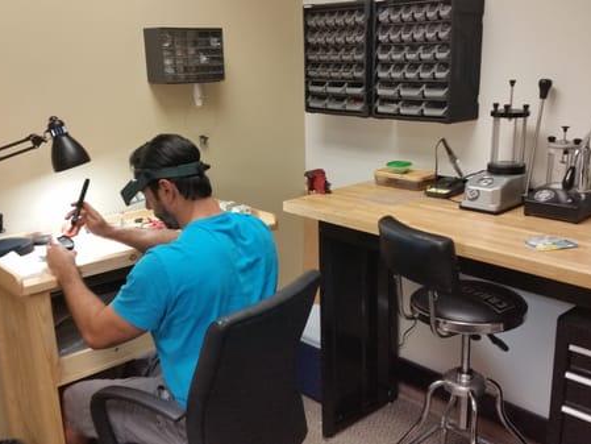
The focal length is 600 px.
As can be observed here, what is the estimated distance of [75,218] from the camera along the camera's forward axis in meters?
2.08

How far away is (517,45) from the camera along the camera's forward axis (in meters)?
2.22

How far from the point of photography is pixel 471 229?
6.21ft

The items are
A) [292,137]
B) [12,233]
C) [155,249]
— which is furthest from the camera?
[292,137]

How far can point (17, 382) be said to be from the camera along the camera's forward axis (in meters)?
2.20

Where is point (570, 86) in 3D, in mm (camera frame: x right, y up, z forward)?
(967, 476, 2096)

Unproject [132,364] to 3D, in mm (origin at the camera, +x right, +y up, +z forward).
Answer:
(-643, -560, 2361)

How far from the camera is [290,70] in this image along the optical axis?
9.93 feet

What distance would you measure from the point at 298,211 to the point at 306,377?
85 centimetres

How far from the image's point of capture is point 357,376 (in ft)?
8.32

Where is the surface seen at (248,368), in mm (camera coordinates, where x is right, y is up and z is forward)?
(-103, -318, 1304)

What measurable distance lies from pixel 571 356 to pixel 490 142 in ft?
3.36

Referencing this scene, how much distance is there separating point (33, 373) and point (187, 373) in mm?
752

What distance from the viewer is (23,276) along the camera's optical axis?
5.88 ft

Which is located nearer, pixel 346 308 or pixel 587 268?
pixel 587 268

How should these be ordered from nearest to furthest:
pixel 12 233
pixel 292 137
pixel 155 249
pixel 155 249, pixel 12 233, pixel 292 137

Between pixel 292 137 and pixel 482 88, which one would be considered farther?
pixel 292 137

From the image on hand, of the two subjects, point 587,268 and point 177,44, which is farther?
point 177,44

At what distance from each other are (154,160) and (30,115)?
0.91m

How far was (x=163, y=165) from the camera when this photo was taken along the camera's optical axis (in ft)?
5.16

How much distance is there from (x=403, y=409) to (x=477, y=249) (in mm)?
1225

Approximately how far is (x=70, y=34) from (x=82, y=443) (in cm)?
148

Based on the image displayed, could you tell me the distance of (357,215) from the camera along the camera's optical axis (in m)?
2.10
